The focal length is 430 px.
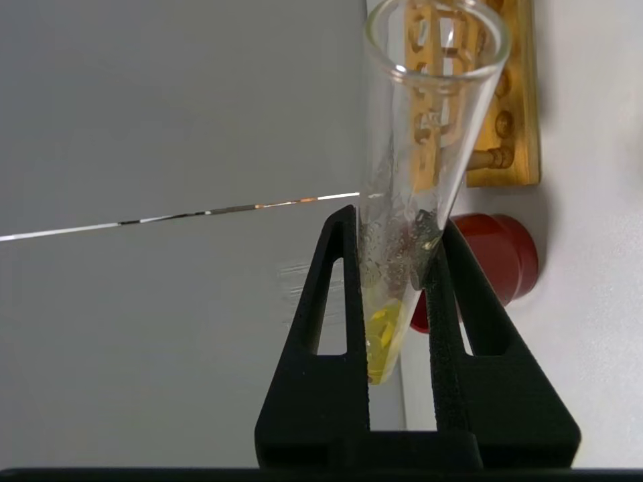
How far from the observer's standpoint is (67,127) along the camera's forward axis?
37.9 centimetres

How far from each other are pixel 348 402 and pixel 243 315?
396mm

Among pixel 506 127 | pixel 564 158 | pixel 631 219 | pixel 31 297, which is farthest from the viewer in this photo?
pixel 31 297

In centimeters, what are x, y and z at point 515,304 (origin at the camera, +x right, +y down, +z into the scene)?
(16.1, 5.3, 34.8)

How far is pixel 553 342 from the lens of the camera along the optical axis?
31.7 cm

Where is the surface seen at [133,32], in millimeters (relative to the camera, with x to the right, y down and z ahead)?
(-165, -184, 390)

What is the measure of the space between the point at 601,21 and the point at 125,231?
400 mm

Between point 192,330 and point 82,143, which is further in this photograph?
point 192,330

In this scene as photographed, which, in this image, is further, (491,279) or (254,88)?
(254,88)

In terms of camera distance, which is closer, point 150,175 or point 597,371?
point 597,371

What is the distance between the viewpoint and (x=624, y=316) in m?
0.261

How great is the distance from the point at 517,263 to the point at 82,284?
36.7 centimetres

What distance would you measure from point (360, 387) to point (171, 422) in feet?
1.385

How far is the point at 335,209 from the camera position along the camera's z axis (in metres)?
0.488

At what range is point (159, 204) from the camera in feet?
1.358

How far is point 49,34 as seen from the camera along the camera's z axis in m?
0.367

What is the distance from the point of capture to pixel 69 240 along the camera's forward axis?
1.278 feet

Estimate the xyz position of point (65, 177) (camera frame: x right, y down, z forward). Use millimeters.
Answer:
(-218, -54, 383)

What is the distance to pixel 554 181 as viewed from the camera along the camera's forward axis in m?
0.294

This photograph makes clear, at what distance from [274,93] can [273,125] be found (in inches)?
1.28

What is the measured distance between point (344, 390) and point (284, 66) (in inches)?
16.81

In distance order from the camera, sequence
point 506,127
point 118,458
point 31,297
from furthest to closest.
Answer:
point 118,458, point 31,297, point 506,127

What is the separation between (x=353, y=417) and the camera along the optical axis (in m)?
0.071
